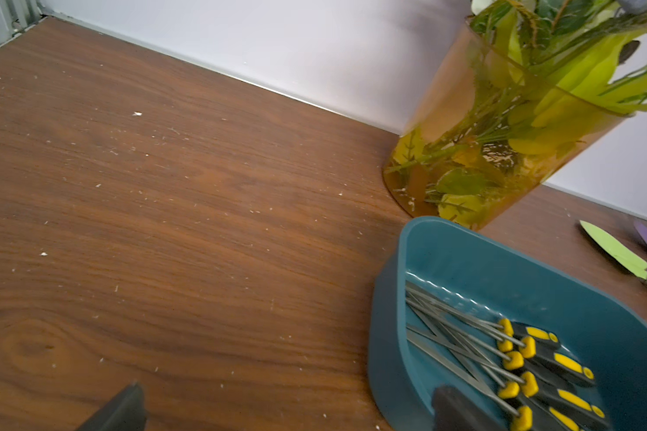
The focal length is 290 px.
what sideways move puts the gripper in line with the storage box at <387, 349>?

65 mm to the right

How far must the jaws travel forward to reach the level of the storage box at <387, 349>?

69 mm

